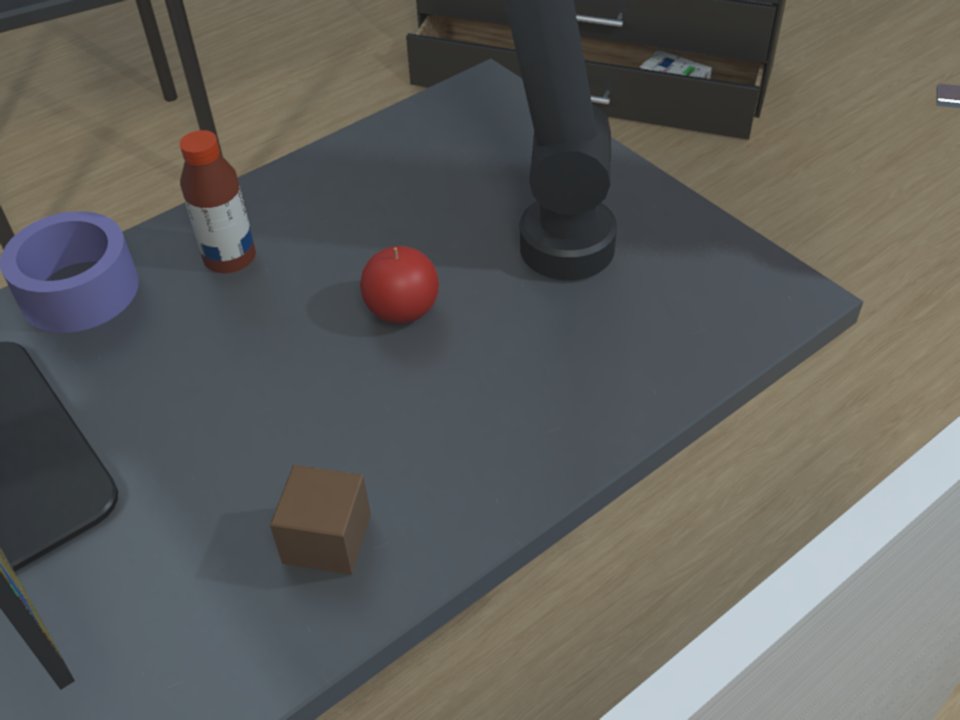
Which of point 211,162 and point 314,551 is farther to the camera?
point 211,162

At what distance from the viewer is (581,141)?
830mm

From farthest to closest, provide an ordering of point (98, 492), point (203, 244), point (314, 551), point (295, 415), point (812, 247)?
point (812, 247)
point (203, 244)
point (295, 415)
point (98, 492)
point (314, 551)

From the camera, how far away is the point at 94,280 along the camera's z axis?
0.869 metres

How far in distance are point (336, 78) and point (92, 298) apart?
1462mm

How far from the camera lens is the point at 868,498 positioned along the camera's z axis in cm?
44.2

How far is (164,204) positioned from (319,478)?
4.547ft

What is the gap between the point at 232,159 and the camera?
2054mm

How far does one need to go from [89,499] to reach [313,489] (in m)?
0.178

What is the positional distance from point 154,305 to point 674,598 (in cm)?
80.3

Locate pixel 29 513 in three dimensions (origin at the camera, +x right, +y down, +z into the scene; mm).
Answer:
(-324, 110, 758)

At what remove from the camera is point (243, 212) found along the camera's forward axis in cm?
91.2

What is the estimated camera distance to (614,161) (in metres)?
1.030

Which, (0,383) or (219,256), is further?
(219,256)

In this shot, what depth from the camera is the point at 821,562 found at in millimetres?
422

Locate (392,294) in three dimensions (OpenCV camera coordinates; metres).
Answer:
(-0.070, -0.053, 0.847)

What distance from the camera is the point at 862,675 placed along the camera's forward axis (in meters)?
0.600
